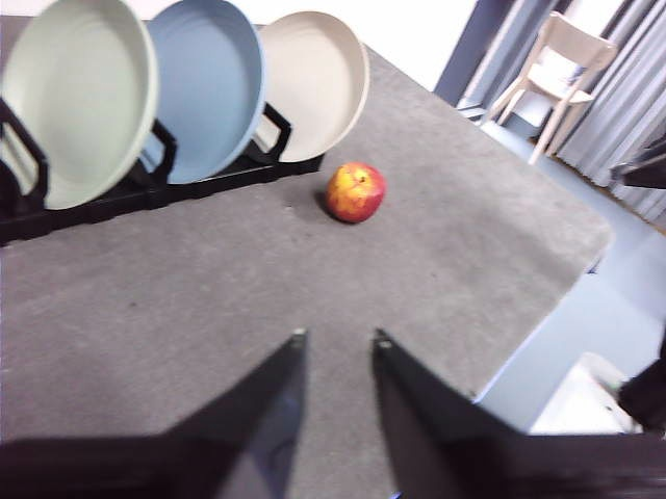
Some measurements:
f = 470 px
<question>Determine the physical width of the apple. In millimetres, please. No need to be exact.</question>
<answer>67 mm</answer>
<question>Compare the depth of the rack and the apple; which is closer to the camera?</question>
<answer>the rack</answer>
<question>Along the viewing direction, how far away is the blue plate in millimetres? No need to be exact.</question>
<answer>510 mm</answer>
